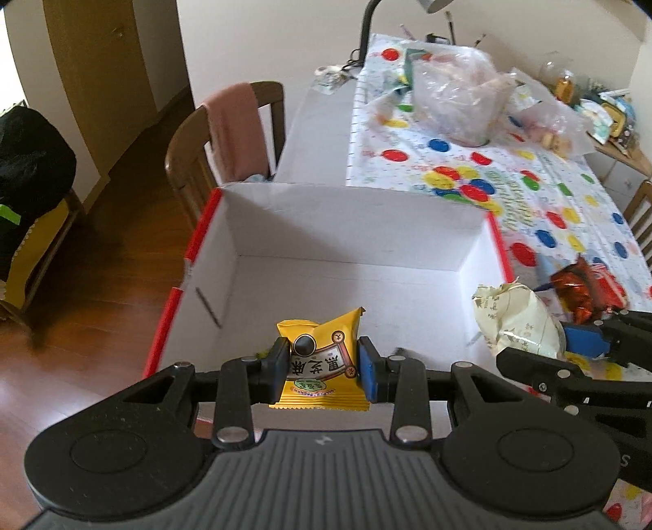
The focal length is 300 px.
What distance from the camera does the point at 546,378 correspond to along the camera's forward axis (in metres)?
0.12

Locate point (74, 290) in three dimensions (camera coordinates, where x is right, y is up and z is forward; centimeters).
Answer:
(-117.6, -9.1, 109.2)

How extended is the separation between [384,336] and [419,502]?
0.25 metres

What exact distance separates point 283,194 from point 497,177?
0.40 m

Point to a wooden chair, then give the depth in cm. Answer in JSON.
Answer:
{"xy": [192, 163], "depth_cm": 53.0}

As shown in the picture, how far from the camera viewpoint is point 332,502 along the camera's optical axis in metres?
0.04

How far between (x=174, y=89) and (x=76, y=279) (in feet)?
6.25

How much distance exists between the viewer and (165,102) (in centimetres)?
204.7

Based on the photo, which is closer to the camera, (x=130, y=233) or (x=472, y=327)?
(x=472, y=327)

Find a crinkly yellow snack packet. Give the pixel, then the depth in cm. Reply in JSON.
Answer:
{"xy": [322, 367], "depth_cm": 13.2}

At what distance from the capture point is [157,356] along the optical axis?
6.77 inches

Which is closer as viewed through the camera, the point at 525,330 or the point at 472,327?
the point at 525,330

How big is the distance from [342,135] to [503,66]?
749 millimetres

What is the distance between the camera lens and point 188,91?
2343 mm

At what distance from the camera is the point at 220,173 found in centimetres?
65.6

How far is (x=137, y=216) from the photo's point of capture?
1.36 m

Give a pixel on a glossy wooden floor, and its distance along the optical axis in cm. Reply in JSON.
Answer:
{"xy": [102, 261], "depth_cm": 119.2}

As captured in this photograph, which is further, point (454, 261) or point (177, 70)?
point (177, 70)

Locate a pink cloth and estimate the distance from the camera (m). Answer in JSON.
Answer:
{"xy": [236, 126], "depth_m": 0.613}

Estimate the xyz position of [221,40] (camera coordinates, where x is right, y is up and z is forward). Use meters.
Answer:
(-0.325, 0.739, 0.731)

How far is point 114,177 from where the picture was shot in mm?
1581

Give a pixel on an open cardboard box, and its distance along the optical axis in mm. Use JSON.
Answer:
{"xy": [326, 228], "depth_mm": 300}
